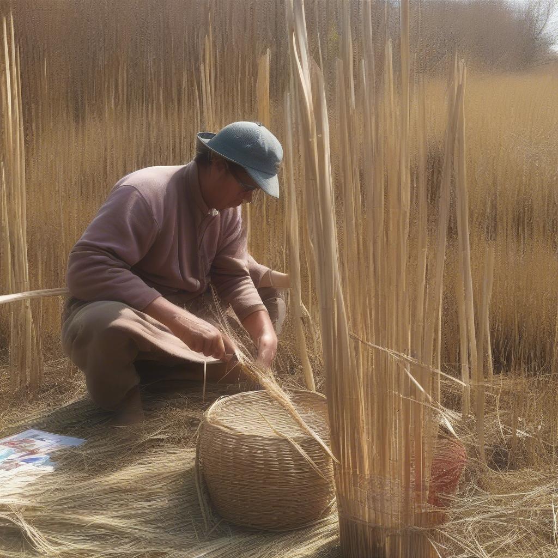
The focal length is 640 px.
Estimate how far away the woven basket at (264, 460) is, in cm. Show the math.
Endpoints: (263, 390), (263, 530)
True size ~ 29.9 cm
Size in the image = 530 - 390 = 140 px
Distance = focal length * true size / size in the image = 640 * 29.9 / 140 = 136.7 cm
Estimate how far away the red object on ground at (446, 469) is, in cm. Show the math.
Endpoints: (454, 438), (437, 507)
True size ~ 13.2 cm
Size in the image = sqrt((454 - 437)**2 + (507 - 438)**2) = 71 px
Distance = focal length * true size / size in the image = 640 * 13.2 / 71 = 119.0 cm
